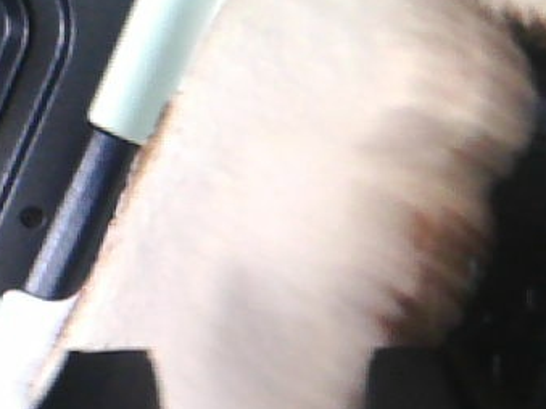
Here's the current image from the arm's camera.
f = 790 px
Measured from the camera, the spot at pixel (208, 345) is six inches away.
The direct distance between the spot at pixel (31, 221) and the spot at pixel (427, 301) works out to five inches.
The actual distance between the spot at pixel (403, 214) and the spot at pixel (208, 345) is close to two inches.
The spot at pixel (403, 214) lies at roughly five inches from the camera.
The estimated depth of the spot at pixel (31, 221) from the camera is nine inches.
Judging by eye, the spot at pixel (355, 252) is five inches from the camera.
